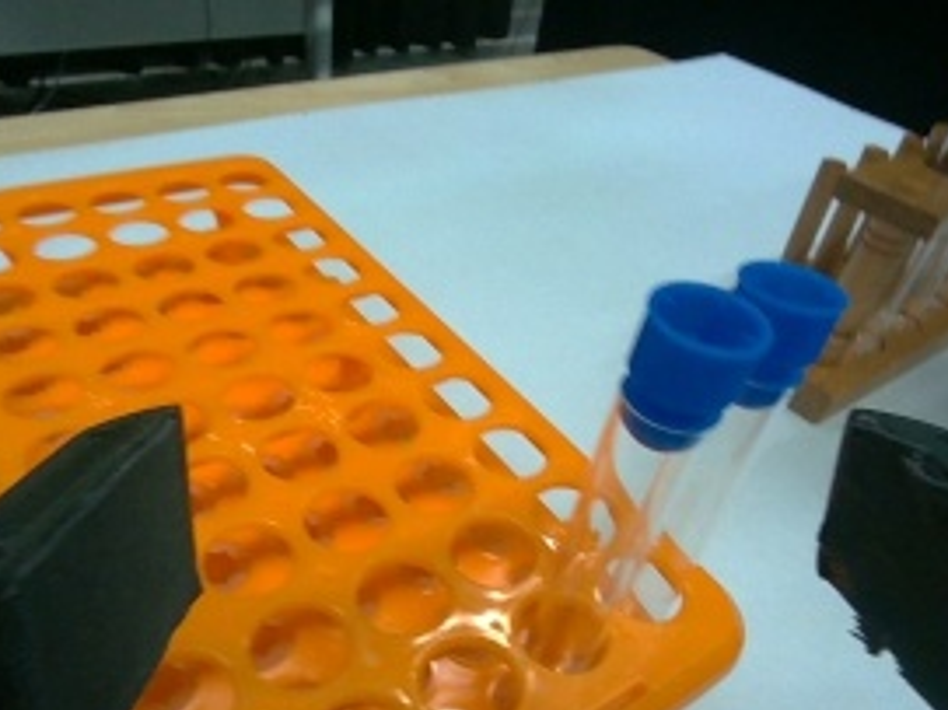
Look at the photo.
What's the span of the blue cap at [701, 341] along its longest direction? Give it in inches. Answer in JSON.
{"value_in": 0.9}
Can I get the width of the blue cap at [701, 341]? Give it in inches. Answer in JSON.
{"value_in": 0.5}
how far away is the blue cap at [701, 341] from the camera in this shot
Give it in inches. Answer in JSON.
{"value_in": 3.9}
